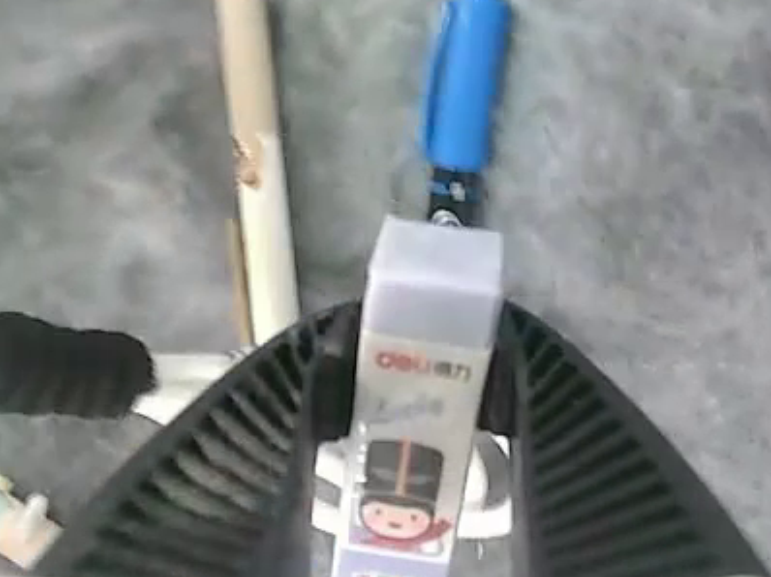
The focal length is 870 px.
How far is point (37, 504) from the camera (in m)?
0.222
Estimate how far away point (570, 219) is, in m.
0.203
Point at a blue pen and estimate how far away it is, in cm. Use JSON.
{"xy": [471, 41], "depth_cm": 19.7}
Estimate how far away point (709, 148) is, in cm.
19.7
